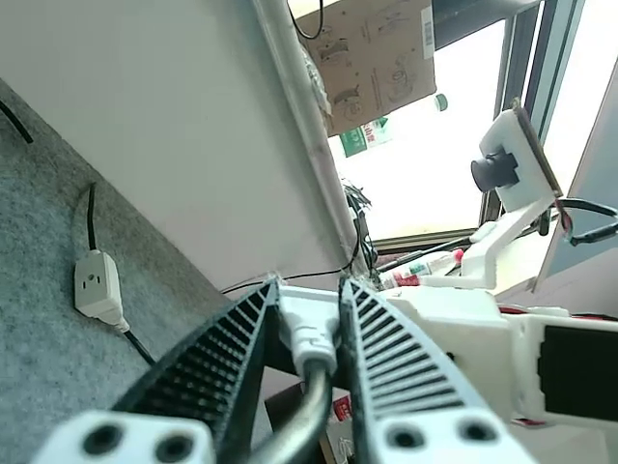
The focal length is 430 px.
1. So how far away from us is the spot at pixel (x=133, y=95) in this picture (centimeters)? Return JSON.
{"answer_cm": 47.5}
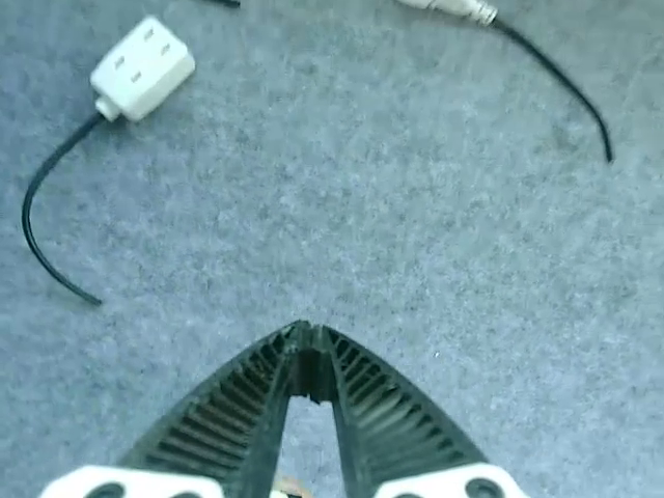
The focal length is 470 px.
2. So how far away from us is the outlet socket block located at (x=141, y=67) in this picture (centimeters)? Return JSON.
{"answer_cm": 24.4}
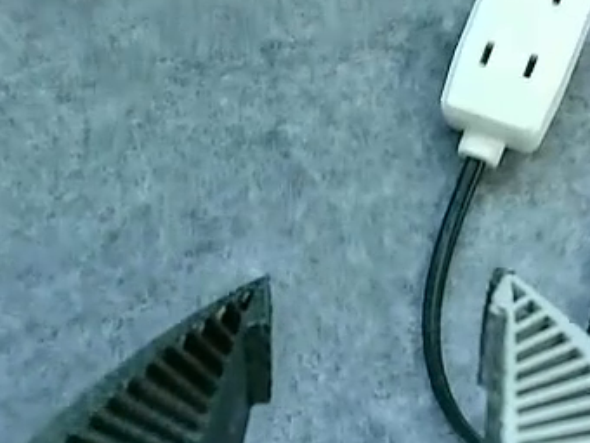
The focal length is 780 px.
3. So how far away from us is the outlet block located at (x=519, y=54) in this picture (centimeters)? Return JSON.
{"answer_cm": 20.3}
